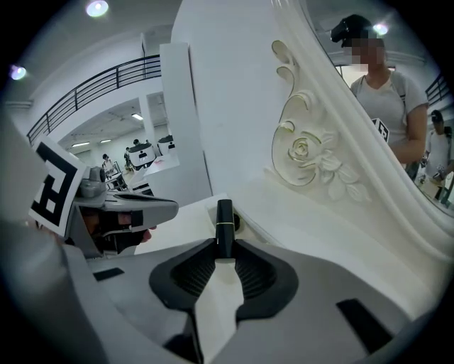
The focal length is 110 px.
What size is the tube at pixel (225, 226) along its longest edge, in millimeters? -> Approximately 68 mm.
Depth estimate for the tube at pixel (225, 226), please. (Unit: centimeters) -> Looks like 11.7 cm.
